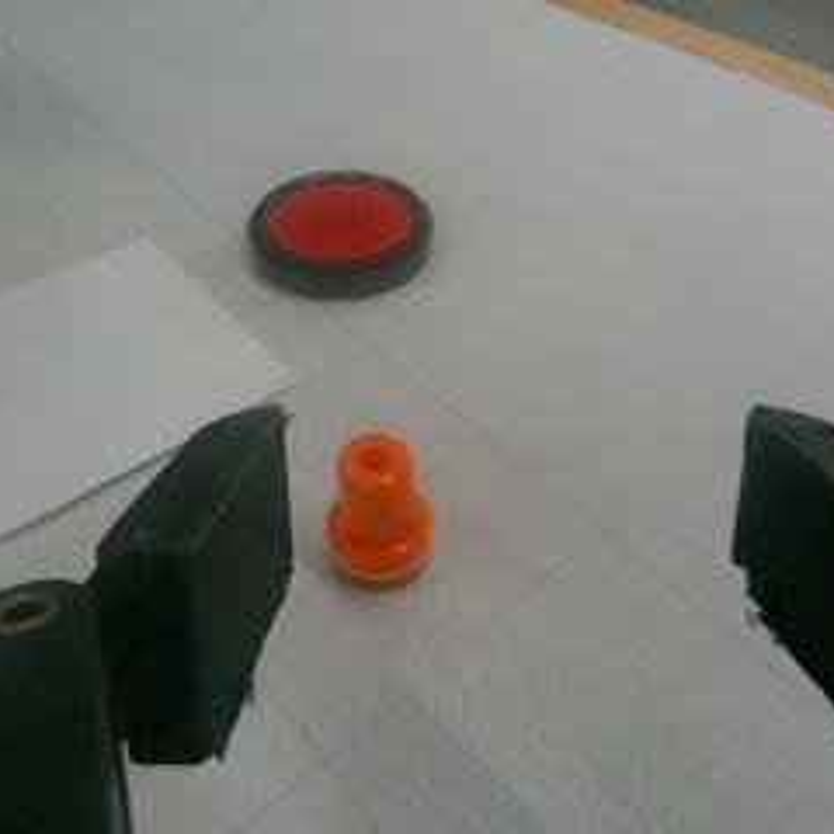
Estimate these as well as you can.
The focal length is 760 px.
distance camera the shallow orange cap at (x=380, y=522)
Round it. Estimated at 18 centimetres.
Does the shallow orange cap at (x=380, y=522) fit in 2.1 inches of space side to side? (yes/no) Yes
